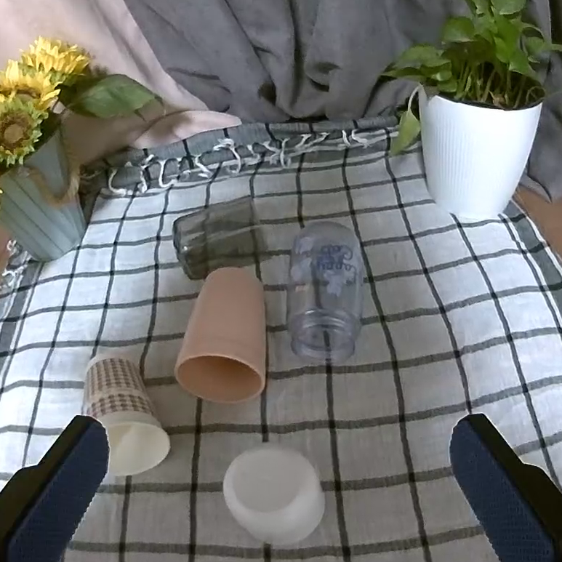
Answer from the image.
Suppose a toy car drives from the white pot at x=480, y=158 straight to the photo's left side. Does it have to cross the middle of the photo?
Yes
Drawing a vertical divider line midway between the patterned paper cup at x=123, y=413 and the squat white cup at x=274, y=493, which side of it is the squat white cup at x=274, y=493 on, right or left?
Right
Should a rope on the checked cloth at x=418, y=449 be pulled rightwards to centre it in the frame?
No
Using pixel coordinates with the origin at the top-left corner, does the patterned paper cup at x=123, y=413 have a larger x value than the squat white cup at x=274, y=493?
No
